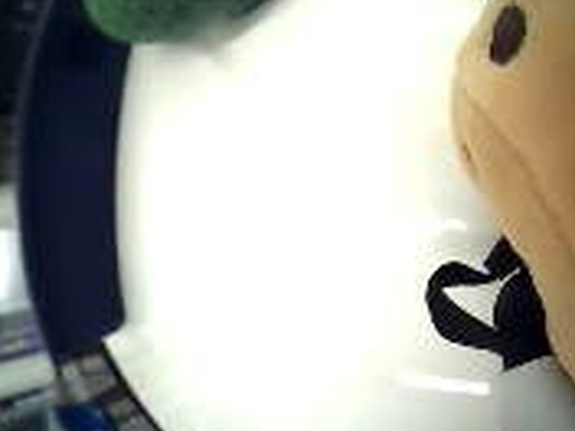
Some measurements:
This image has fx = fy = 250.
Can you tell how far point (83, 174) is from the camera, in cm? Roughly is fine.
18 cm
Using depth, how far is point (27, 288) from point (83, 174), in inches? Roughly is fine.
5 in
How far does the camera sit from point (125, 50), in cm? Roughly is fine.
18 cm
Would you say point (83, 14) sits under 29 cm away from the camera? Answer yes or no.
yes
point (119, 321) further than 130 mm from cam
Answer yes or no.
yes
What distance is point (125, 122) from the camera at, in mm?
197 mm
